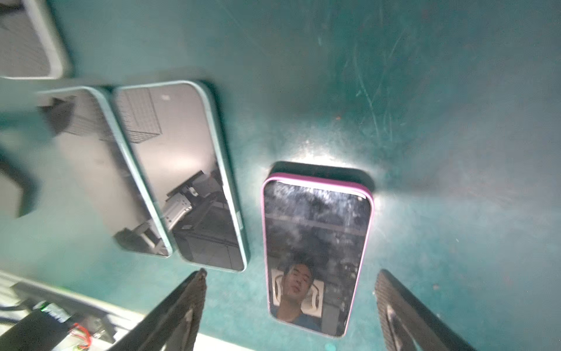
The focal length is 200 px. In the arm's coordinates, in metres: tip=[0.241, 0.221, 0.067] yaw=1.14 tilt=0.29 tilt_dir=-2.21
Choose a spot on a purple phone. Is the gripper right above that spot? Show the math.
Purple phone: pixel (318, 212)
Where the gripper would land: (306, 221)
Offset right in the image ≈ 0.008 m
Offset up in the image ≈ 0.008 m
Image right, in the arm's axes = (cos(yaw), sin(yaw)) = (cos(1.14), sin(1.14)) = (0.418, 0.909)
Image up, in the arm's axes = (-sin(yaw), cos(yaw)) = (-0.909, 0.418)
Move = offset right × image right + offset up × image up = 0.008 × (0.418, 0.909) + 0.008 × (-0.909, 0.418) = (-0.004, 0.011) m
New position = tip + move = (0.241, 0.221) + (-0.004, 0.011) = (0.237, 0.232) m
Length of the move = √((-0.004)² + 0.011²) = 0.012 m
Lined up (within 0.02 m)? 0.012 < 0.02, so yes
